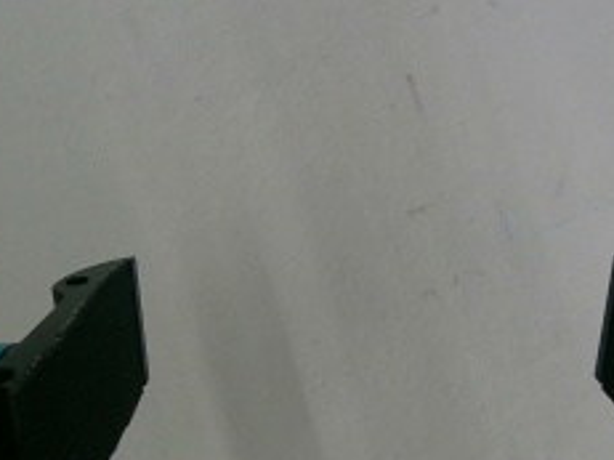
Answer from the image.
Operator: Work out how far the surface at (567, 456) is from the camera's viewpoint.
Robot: 190 mm
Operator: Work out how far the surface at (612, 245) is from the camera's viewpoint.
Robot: 203 mm
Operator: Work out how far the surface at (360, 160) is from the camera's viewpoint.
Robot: 195 mm
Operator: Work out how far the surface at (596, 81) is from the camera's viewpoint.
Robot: 210 mm
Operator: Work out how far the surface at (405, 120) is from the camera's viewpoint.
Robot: 199 mm
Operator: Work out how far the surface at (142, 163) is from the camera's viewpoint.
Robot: 185 mm
